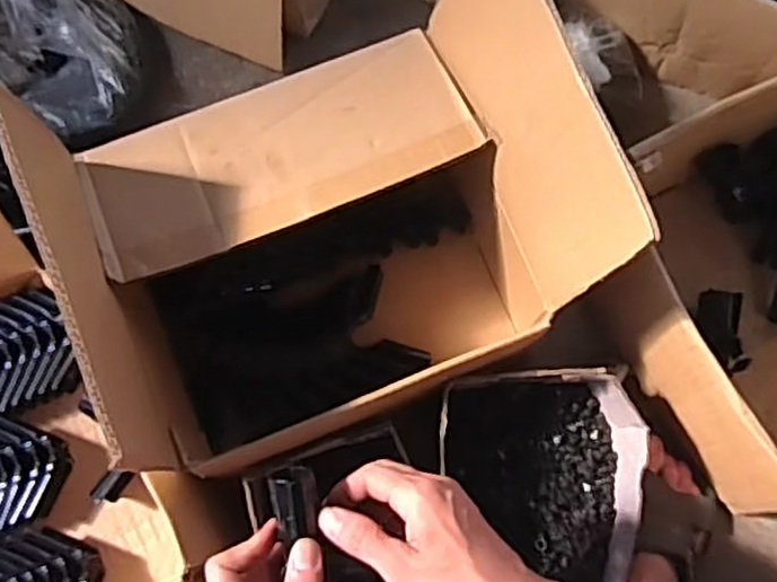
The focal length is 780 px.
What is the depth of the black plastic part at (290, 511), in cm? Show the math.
Opposite edges: (286, 466), (302, 539)
True size ~ 4.6 cm
Size in the image = sqrt((302 - 286)**2 + (539 - 466)**2) = 75 px
Depth = focal length * true size / size in the image = 780 * 4.6 / 75 = 47.8 cm
